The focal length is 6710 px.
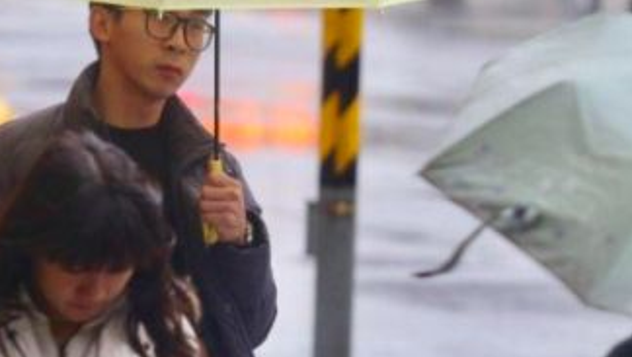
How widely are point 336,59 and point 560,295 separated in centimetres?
1003

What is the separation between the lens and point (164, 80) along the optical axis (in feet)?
33.5

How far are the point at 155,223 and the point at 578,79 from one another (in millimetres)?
585

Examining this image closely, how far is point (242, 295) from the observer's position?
33.3ft

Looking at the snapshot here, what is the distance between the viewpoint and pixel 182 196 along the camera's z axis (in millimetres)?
10110

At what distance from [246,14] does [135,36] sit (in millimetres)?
45234

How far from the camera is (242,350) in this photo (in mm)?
10053

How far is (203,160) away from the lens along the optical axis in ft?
33.4

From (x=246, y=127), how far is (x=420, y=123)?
1160 mm

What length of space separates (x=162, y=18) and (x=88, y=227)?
1543 mm

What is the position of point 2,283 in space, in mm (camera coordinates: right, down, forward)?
(-413, 139, 8843)

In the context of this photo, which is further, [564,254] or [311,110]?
[311,110]

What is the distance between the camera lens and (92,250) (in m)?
8.67

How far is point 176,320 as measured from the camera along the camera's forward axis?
29.6 feet

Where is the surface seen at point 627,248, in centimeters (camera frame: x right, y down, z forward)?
(38, 9, 819)

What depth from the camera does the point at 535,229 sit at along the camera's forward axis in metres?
8.43

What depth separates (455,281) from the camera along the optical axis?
29.0 m

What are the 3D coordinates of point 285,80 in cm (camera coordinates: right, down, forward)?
(-20, -65, 4460)

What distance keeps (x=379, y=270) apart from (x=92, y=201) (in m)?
20.3
